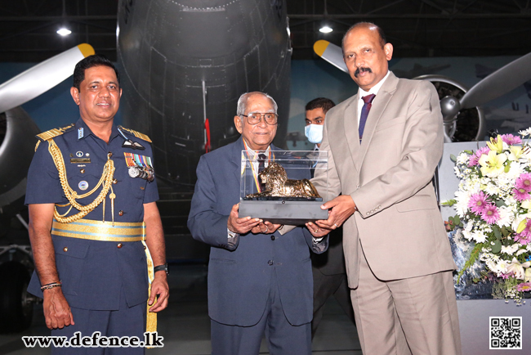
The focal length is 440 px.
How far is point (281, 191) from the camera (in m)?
1.66
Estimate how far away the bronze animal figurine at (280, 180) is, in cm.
164.6
